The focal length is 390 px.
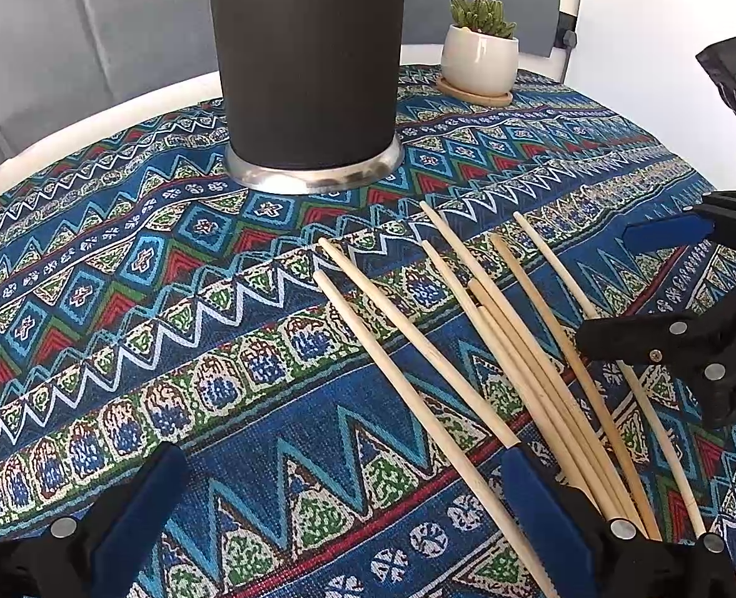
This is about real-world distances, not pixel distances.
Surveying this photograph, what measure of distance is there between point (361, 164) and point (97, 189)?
0.604ft

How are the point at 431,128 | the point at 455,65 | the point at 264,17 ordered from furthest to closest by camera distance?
the point at 455,65
the point at 431,128
the point at 264,17

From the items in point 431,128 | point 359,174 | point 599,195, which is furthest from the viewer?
point 431,128

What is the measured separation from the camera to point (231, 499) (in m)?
0.099

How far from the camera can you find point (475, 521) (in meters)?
0.099

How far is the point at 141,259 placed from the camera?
166 mm

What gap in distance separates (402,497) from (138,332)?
118 mm

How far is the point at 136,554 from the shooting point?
0.062 meters

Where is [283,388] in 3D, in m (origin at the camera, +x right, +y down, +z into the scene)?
(-0.028, 0.030, 0.126)

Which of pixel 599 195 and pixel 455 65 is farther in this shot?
pixel 455 65

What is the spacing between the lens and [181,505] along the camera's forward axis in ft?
0.313

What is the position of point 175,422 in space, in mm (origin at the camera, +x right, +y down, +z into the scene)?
(-65, 41, 113)

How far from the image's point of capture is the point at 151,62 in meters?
0.329

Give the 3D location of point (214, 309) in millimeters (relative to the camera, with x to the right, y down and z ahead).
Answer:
(-61, 3, 146)

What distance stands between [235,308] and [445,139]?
20.4 centimetres

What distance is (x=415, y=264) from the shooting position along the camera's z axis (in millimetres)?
170

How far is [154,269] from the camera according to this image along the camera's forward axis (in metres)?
0.159

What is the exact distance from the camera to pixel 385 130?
214 millimetres

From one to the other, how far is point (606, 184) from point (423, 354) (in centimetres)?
23.1

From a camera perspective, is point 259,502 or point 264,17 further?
point 264,17

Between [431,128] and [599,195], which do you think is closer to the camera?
[599,195]

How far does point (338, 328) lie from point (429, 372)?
0.038 metres

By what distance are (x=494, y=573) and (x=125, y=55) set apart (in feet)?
1.696
